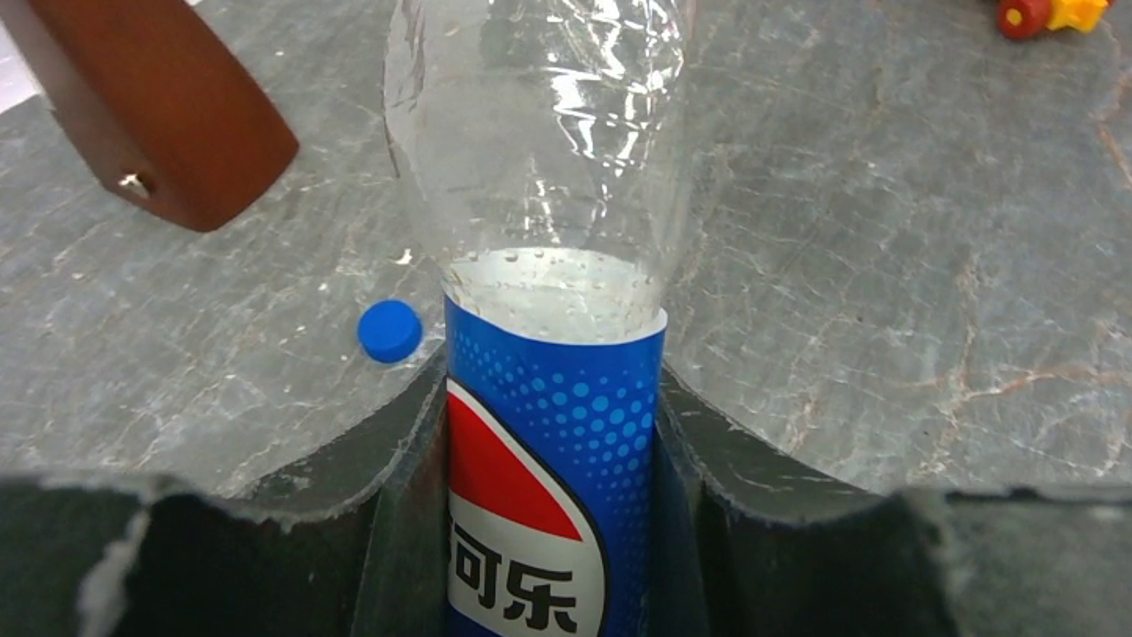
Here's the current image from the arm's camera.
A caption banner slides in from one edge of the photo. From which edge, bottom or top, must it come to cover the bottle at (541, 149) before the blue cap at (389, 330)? top
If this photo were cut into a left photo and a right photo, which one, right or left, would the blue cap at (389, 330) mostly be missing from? right
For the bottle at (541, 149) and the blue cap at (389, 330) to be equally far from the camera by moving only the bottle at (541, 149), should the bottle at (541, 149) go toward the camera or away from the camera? away from the camera
